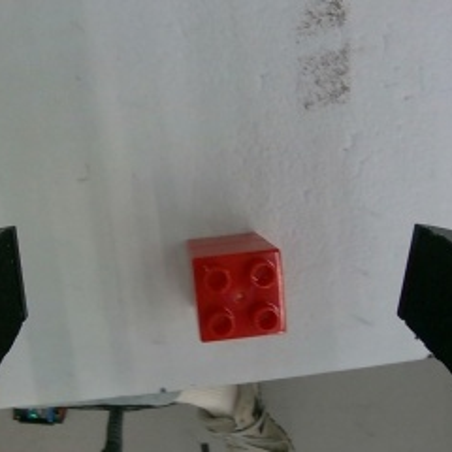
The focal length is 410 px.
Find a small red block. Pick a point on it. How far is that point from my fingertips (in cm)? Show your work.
Where the fingertips would meet: pixel (199, 249), depth ≈ 11.2 cm
Small red block: pixel (236, 258), depth ≈ 14.4 cm
Forward = object depth - fingertip depth = 14.4 - 11.2 = 3.2 cm
Right of the fingertips ≈ 1.6 cm
Down from the fingertips ≈ 0.5 cm
Distance = √(forward² + right² + down²) = √(3.2² + 1.6² + 0.5²) = 3.6 cm
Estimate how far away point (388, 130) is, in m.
0.182
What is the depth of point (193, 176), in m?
0.180
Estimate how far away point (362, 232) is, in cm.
18.6
